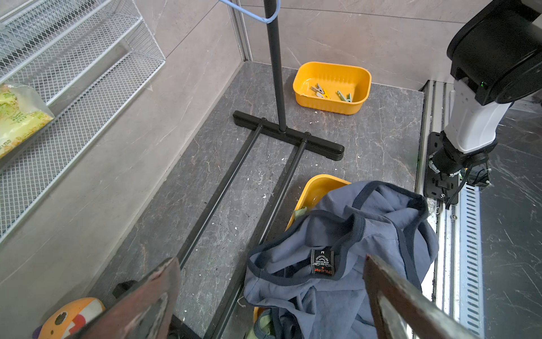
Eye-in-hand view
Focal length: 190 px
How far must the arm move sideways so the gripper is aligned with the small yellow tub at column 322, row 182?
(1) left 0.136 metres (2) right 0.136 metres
(2) right 0.136 metres
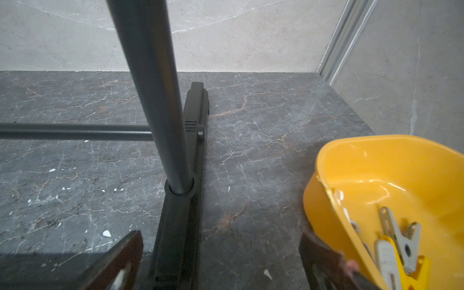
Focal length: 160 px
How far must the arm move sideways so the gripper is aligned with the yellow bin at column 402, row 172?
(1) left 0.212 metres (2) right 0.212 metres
(2) right 0.212 metres
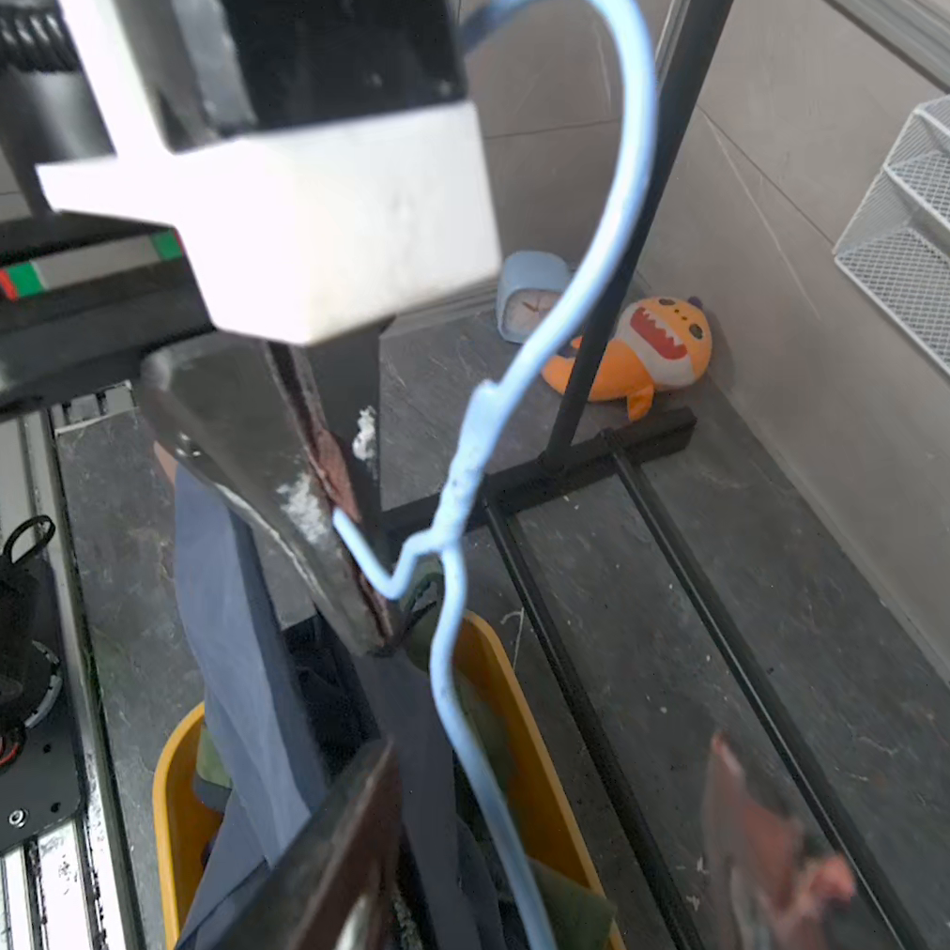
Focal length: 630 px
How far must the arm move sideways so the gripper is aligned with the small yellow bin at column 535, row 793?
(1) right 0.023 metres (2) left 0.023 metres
(2) left 0.023 metres
